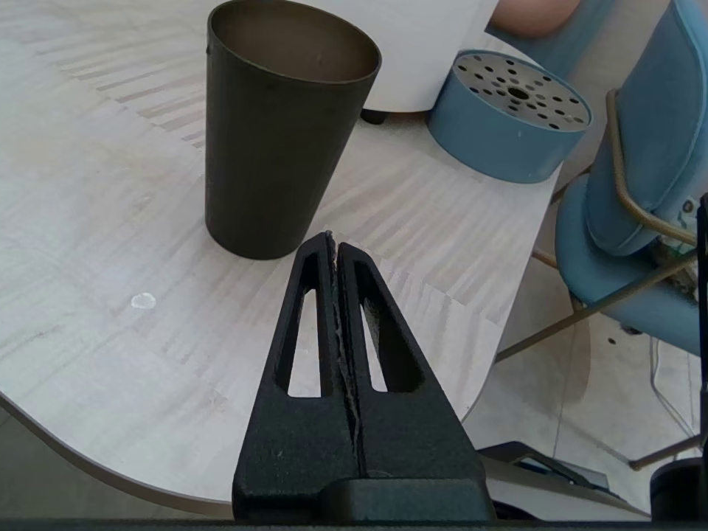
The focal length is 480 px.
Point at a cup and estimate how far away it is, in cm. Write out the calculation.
Position in the image: (277, 132)
Edges: (206, 129), (352, 130)
Span in the image = sqrt((352 - 206)**2 + (130 - 129)**2) = 146 px
Physical span ~ 7.1 cm
Depth = focal length * physical span / span in the image = 480 * 7.1 / 146 = 23.3 cm
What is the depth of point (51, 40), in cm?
40.4
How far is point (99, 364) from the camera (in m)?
0.222
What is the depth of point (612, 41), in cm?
107.5
